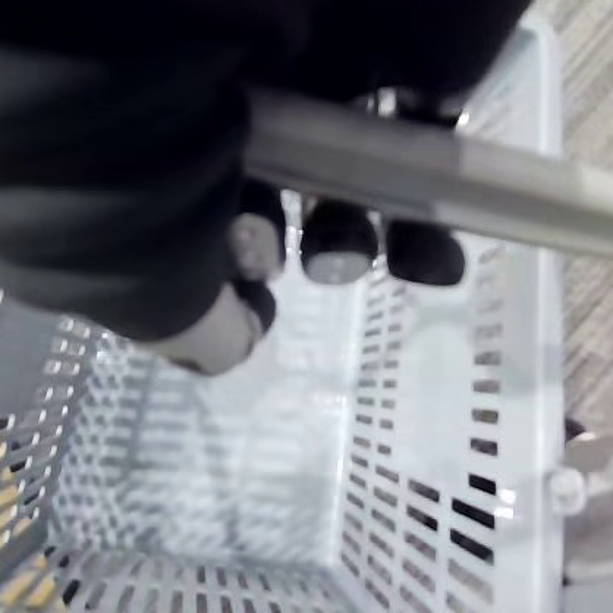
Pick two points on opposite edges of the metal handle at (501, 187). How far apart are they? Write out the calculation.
True size ≈ 1.7 cm
Edge pixels: (488, 237), (512, 146)
Size in the image = sqrt((512 - 488)^2 + (237 - 146)^2) = 94 px
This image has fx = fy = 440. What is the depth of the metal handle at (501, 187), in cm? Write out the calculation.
Depth = focal length * true size / size in the image = 440 * 1.7 / 94 = 8.0 cm
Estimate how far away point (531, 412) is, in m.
0.174
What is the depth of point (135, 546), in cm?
31.2
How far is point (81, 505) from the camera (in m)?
0.316
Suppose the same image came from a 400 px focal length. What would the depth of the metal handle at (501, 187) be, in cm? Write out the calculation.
Depth = focal length * true size / size in the image = 400 * 1.7 / 94 = 7.2 cm
